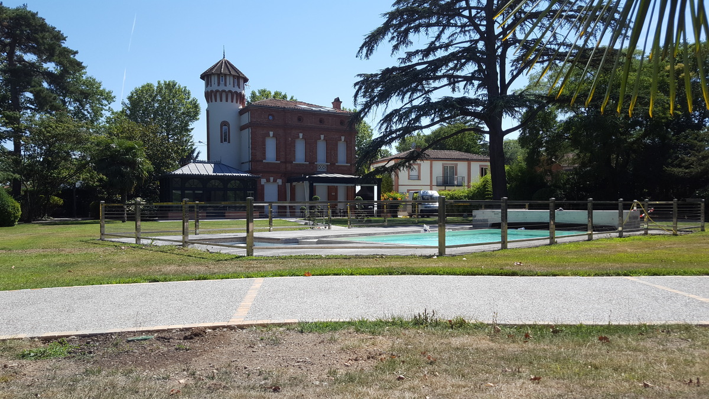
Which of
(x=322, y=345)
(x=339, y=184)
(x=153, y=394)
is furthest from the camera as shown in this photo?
(x=339, y=184)

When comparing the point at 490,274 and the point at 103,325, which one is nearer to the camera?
the point at 103,325

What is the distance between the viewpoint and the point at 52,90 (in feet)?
151

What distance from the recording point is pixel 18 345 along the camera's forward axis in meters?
4.93

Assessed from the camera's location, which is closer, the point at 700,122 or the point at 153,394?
the point at 153,394

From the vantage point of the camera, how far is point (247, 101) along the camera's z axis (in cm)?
7731

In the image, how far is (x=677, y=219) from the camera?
2238 centimetres

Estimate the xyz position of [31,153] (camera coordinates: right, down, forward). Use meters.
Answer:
(-22.61, -3.18, 37.00)

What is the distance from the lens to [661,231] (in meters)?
21.0

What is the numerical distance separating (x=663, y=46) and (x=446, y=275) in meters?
7.40

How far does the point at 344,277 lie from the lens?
29.0ft

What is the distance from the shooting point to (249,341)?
16.7ft

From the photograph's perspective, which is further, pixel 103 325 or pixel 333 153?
pixel 333 153

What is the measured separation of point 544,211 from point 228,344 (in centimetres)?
1463

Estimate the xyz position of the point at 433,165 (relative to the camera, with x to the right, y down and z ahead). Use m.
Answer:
(9.30, -3.94, 61.97)

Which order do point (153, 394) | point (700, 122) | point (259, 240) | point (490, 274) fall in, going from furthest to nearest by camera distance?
point (700, 122) → point (259, 240) → point (490, 274) → point (153, 394)

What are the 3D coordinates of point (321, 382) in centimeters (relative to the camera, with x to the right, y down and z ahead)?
(-25, 137, 396)

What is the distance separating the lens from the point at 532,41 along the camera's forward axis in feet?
88.6

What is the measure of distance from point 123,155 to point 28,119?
7.63 metres

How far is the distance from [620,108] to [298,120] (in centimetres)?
4600

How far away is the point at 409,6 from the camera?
30766mm

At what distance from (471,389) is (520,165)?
37950 mm

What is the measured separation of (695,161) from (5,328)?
111 ft
